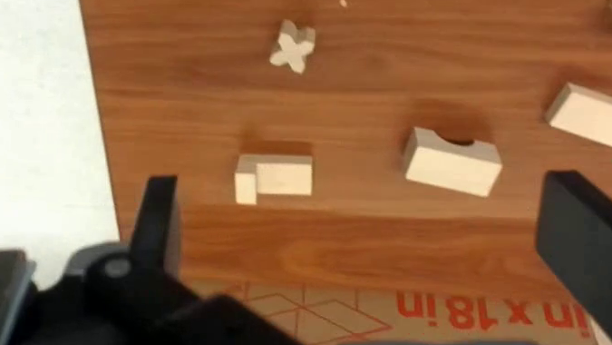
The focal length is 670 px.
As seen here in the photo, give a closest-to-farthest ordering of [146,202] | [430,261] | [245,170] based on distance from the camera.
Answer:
[146,202], [245,170], [430,261]

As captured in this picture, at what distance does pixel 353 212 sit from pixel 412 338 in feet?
0.387

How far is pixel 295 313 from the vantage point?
0.604 metres

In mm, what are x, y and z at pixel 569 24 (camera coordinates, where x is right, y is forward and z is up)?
(177, 458, 101)

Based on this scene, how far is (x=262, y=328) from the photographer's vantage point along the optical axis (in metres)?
0.093

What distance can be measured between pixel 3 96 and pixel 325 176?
31.4 cm

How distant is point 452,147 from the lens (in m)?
0.497

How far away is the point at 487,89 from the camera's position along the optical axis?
1.610 feet

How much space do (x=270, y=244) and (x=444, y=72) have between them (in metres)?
0.220

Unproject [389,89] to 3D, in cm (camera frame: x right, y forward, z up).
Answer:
(6.1, 49.7, 6.2)

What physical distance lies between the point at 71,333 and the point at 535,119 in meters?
0.449

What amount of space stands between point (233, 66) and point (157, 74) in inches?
2.44

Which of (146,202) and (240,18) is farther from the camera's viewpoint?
(240,18)

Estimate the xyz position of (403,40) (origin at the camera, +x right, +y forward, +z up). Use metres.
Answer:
(0.068, 0.474, 0.094)

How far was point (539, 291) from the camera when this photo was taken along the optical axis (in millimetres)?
600

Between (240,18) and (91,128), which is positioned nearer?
(240,18)

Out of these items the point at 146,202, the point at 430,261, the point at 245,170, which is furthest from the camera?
the point at 430,261

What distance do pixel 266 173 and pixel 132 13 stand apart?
6.37 inches

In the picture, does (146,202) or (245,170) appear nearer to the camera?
(146,202)

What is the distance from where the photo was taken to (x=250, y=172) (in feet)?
1.700

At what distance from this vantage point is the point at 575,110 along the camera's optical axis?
477 mm

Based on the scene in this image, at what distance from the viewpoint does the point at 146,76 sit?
1.671 feet

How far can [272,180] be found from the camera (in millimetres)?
535
